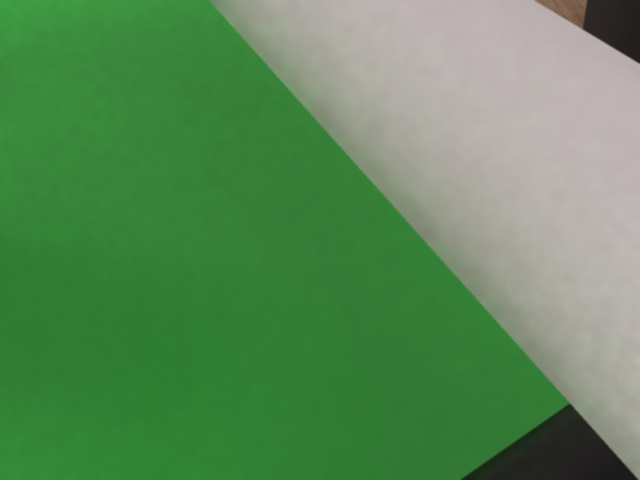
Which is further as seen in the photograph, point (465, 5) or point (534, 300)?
point (465, 5)

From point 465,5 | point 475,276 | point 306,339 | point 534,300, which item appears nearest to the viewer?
point 534,300

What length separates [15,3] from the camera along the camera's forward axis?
0.807 metres

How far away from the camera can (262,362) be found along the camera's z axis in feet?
1.594

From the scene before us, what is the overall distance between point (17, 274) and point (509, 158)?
407 mm

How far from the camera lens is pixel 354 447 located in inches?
17.46

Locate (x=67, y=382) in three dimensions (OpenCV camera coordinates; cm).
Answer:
(-12.0, 6.8, 47.9)

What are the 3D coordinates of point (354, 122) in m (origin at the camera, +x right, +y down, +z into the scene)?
(0.008, -0.028, 0.240)

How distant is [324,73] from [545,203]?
92mm

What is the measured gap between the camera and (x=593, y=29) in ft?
7.738

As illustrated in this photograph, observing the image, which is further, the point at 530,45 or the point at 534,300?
the point at 530,45

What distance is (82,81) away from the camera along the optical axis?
70.5 centimetres

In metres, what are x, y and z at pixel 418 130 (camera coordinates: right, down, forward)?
(0.021, -0.023, 0.213)

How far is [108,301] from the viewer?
0.523 meters

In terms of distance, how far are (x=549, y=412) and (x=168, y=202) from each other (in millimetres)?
255

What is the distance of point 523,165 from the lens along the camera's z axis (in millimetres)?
186

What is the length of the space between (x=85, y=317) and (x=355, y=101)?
31.3cm

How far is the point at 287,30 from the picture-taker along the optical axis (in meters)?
0.274

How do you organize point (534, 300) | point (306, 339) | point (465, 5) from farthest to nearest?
point (306, 339)
point (465, 5)
point (534, 300)

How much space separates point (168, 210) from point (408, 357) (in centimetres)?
17.9

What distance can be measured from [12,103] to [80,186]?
0.390ft

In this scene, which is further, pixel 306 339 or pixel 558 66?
pixel 306 339

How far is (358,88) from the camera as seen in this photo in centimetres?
23.7
